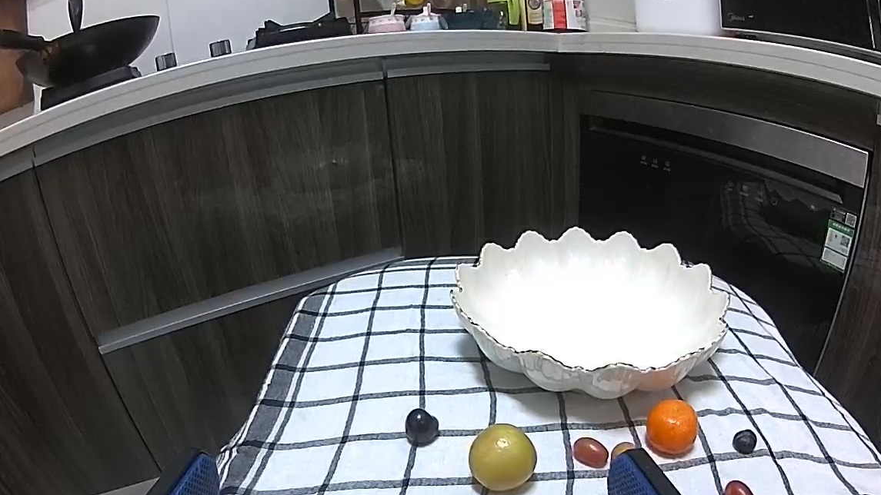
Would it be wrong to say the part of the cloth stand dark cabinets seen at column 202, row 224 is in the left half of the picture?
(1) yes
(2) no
(2) no
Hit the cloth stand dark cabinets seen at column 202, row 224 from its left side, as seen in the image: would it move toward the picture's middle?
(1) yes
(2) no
(1) yes
